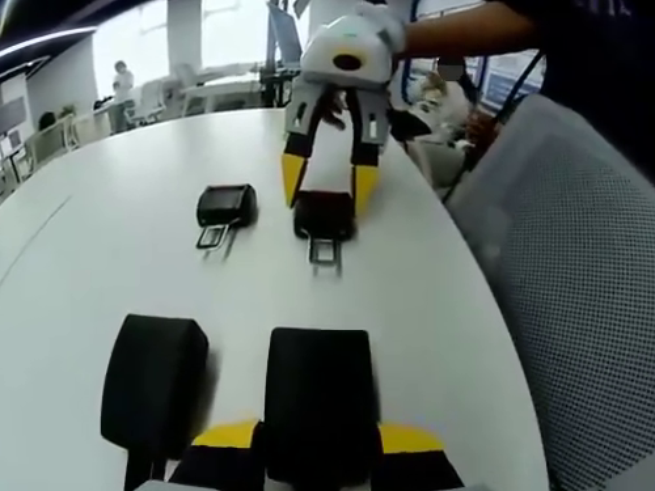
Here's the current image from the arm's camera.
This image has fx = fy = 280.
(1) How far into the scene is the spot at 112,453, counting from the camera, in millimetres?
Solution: 88
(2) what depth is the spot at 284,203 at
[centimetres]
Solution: 28.5
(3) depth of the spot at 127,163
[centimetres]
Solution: 39.5
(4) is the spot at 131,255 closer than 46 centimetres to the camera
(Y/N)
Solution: Y.
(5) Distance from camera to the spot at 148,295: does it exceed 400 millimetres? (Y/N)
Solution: N.
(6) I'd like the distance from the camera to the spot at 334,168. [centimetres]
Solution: 36.2
